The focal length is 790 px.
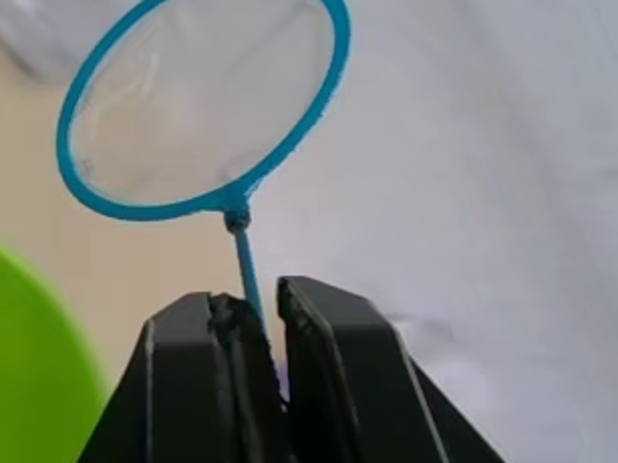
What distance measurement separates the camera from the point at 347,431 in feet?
0.21

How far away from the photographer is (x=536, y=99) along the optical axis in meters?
0.65

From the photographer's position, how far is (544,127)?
0.66 metres

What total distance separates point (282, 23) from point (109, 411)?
14.3 cm

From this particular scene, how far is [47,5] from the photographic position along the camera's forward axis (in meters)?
0.58

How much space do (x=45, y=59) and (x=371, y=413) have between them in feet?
1.69

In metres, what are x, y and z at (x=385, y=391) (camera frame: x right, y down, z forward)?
(0.006, 0.014, 0.068)

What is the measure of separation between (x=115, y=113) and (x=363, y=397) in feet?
0.48

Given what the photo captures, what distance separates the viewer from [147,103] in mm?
196

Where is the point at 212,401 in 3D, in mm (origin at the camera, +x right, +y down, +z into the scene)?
(-8, 14, 65)

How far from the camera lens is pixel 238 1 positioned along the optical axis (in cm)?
20.0

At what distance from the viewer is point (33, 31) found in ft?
1.76

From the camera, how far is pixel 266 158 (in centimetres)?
18.1

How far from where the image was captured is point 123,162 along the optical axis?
0.19 metres

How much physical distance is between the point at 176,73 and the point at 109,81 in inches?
0.72

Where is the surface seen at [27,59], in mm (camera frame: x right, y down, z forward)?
(-187, -114, 513)
